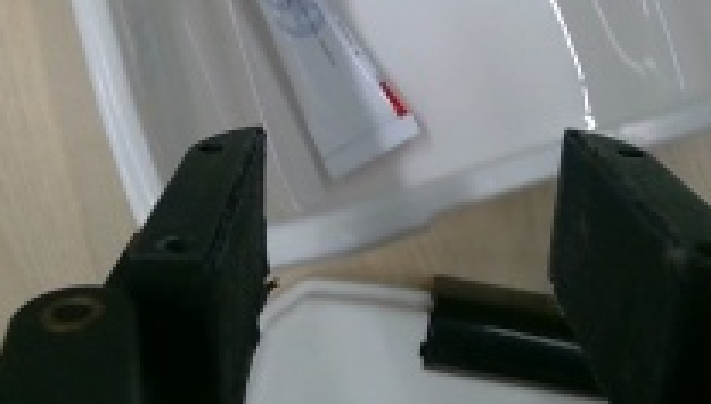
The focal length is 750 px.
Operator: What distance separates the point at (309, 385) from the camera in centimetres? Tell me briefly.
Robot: The point at (309, 385) is at a depth of 23.7 cm.
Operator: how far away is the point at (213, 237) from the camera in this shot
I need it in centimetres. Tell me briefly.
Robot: From the viewpoint of this photo, the point at (213, 237) is 7.7 cm away.
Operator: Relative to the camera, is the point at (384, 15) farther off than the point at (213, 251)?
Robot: Yep.
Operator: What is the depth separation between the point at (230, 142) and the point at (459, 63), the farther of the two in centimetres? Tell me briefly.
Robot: The range offset of the point at (459, 63) beyond the point at (230, 142) is 16.5 cm.
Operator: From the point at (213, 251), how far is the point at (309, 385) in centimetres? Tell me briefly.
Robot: The Euclidean distance from the point at (213, 251) to the point at (309, 385) measures 16.9 cm.
